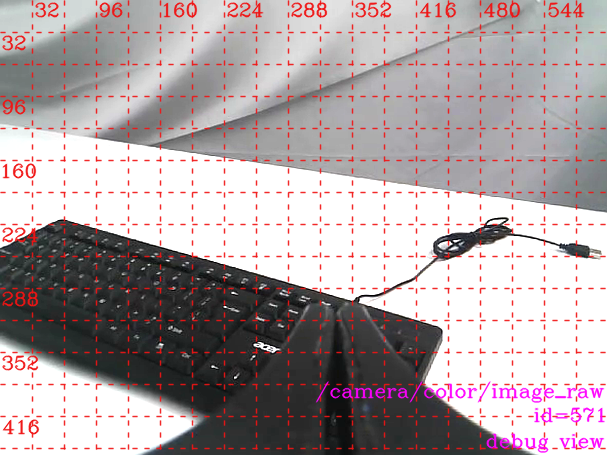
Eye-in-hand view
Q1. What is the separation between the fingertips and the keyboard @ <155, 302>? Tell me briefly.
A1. 341 millimeters from the fingertips.

